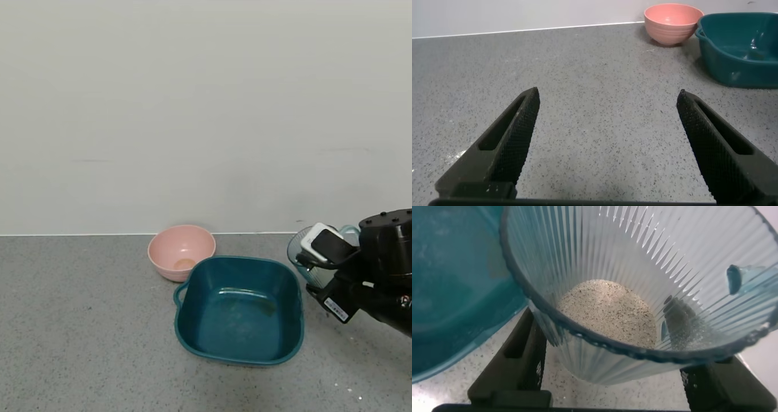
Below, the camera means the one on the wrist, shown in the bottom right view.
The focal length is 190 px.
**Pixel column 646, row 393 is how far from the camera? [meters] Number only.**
0.318

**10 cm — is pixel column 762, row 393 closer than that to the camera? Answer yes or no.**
yes

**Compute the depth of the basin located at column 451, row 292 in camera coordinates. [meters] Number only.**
0.185

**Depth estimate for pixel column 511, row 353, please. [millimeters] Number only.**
78

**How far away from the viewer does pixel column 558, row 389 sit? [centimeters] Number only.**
23.8

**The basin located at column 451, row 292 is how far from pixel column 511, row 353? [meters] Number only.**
0.157

